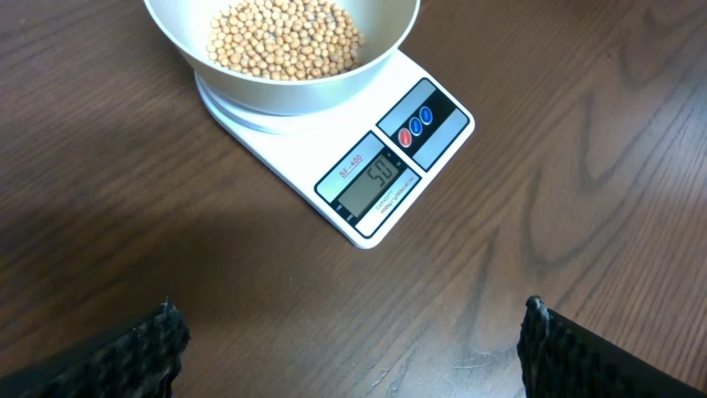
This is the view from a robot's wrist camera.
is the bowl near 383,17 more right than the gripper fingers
yes
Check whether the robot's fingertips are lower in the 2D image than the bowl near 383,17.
yes
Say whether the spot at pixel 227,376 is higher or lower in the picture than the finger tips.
lower
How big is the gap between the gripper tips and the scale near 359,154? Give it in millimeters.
190 mm
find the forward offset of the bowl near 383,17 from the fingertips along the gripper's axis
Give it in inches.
8.5 in
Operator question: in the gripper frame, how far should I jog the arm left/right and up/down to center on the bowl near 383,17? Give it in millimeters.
20 mm right, then 76 mm up
